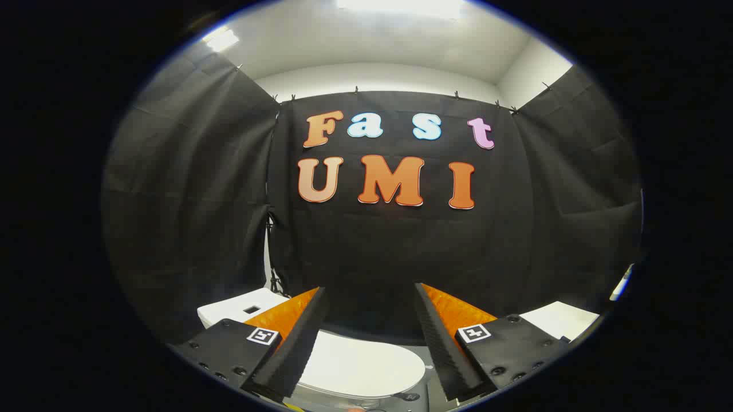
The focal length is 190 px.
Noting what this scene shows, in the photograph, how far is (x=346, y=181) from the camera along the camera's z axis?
1132 mm

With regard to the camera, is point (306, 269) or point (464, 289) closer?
point (464, 289)

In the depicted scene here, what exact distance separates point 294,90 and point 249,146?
781 millimetres

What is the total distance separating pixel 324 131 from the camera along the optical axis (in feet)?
3.86

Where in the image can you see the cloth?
(248, 244)

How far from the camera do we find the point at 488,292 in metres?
0.97

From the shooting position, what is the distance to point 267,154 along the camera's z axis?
3.954ft

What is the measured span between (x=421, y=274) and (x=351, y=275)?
17.10 inches

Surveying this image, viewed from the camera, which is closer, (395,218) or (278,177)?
(395,218)

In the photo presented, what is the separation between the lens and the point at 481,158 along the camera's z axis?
3.355ft

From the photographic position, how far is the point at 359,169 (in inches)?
44.00

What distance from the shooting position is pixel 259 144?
1.12 metres

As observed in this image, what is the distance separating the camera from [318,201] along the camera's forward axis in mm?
1176

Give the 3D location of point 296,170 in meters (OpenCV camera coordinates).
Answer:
(-0.537, -0.351, 1.218)

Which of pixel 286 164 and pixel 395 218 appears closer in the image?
pixel 395 218

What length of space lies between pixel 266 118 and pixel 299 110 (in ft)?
0.91

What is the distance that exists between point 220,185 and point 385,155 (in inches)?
41.41

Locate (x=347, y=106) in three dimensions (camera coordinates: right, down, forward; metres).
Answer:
(-0.184, -0.902, 1.156)
